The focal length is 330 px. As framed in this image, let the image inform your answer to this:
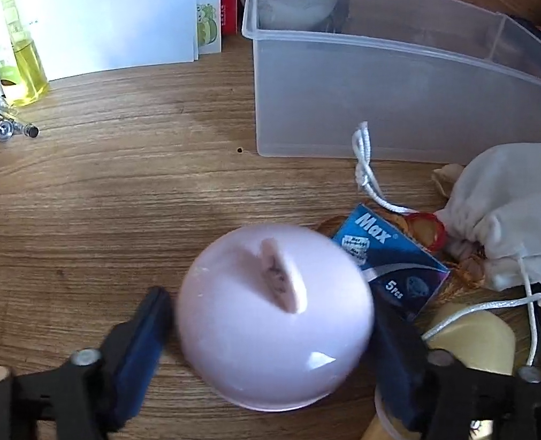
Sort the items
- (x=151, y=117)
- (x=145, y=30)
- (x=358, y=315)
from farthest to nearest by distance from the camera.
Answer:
1. (x=145, y=30)
2. (x=151, y=117)
3. (x=358, y=315)

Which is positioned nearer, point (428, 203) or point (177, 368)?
point (177, 368)

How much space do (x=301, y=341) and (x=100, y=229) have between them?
0.371ft

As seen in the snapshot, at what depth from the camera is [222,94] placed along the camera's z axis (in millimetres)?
215

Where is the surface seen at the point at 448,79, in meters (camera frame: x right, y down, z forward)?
(0.086, -0.067, 0.131)

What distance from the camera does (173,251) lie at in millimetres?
139

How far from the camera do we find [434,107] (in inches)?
5.81

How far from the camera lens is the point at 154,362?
8.8 cm

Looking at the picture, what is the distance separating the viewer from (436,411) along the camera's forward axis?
5.7cm

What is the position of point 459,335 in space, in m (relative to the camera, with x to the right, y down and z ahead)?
(0.066, 0.040, 0.096)

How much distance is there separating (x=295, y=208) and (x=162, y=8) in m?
0.191

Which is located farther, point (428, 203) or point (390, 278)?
point (428, 203)

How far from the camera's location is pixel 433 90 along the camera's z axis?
5.43 inches

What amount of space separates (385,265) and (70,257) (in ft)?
0.454

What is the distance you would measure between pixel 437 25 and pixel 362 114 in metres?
0.188

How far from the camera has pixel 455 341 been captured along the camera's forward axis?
95 millimetres

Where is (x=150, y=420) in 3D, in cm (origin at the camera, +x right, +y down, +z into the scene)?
(-4.2, 7.2, 9.6)

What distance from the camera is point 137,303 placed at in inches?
4.86

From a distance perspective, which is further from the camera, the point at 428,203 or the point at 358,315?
the point at 428,203

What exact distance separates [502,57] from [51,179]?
1.305ft

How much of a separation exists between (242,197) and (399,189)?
85mm

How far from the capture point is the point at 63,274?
0.418 ft

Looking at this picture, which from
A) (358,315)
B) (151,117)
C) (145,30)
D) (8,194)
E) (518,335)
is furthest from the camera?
(145,30)
